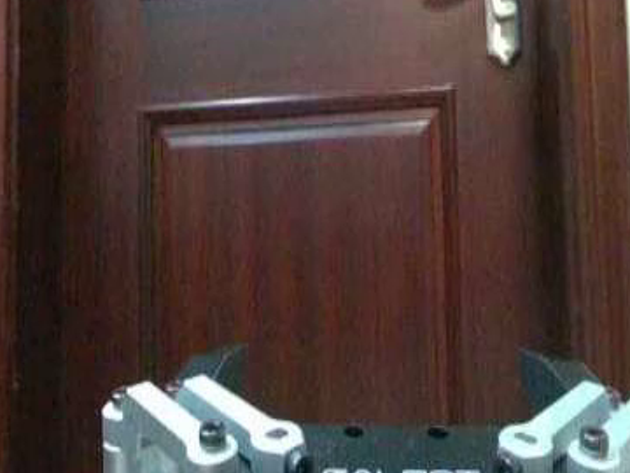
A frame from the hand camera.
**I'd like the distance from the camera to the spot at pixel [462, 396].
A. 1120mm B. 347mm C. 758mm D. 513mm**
C. 758mm

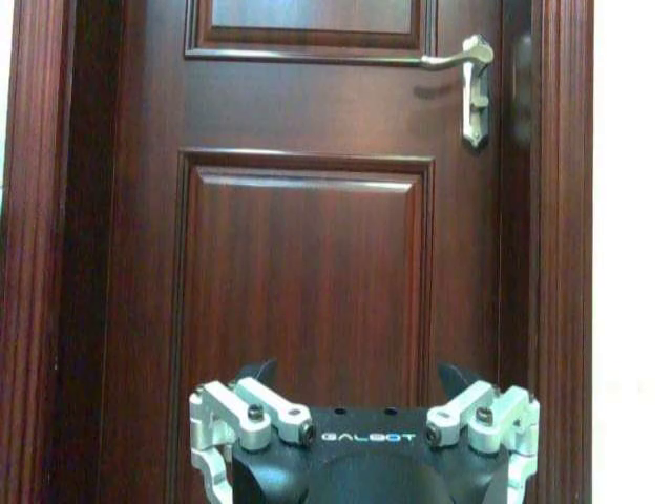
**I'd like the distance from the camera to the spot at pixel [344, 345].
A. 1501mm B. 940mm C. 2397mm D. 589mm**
D. 589mm

